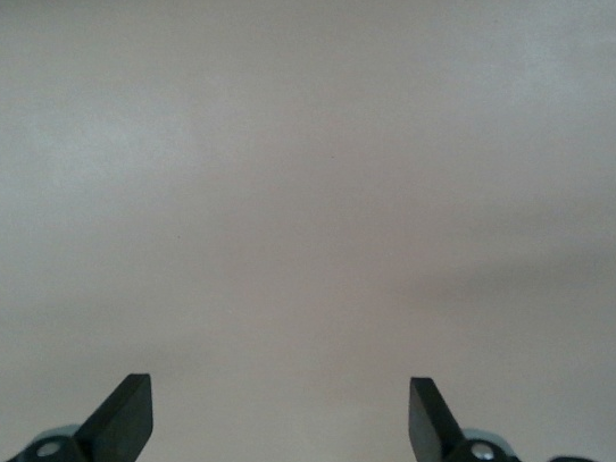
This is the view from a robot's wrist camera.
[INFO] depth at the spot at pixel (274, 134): 0.533 m
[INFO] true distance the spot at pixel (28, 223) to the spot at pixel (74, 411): 0.265 m
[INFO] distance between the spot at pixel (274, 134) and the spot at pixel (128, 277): 0.263 m
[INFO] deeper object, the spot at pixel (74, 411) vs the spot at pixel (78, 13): The spot at pixel (74, 411)
